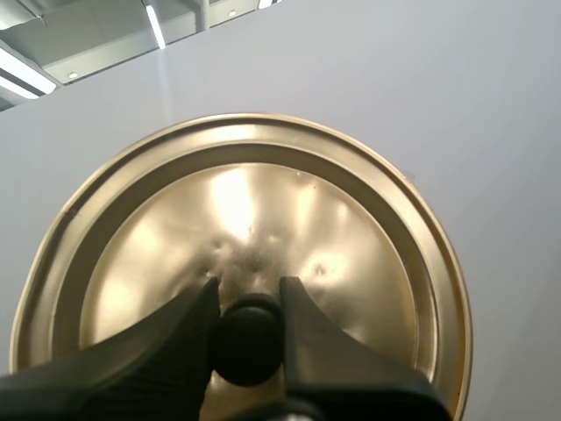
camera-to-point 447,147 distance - 383 mm.
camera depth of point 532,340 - 418 mm.
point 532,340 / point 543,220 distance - 150 mm.
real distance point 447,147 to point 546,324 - 259 mm.
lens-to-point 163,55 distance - 351 mm.
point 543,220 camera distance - 406 mm.
